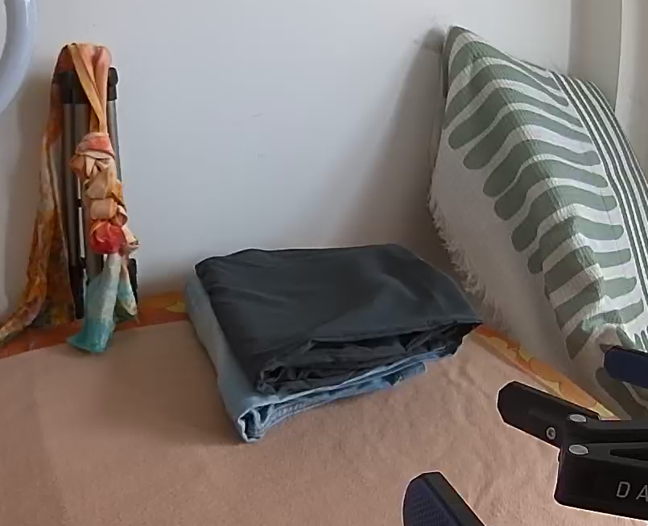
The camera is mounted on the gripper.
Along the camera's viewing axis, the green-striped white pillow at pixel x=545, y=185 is 26.5 in out.
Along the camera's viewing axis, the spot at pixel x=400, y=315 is 18.4 in out.
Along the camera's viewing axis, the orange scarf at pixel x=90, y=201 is 17.7 in out.
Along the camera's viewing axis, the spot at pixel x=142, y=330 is 21.4 in out.
